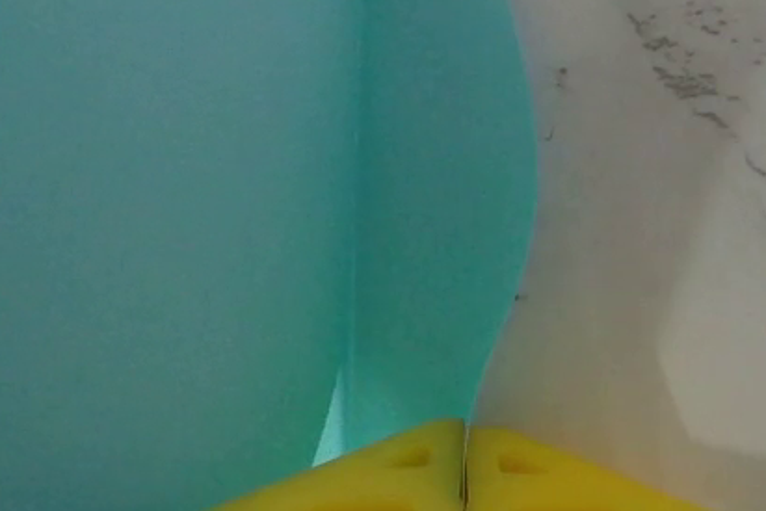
* **the partly teal paper located at (199, 127) vert. offset from the gripper's centerline, wrist cam (meters; positive means up):** 0.043
* **gripper lateral delta to the partly teal paper located at (199, 127) (meters; positive means left):** 0.030
* **jaw tips to the partly teal paper located at (199, 127) forward along the gripper's pointing direction (meters):** 0.006
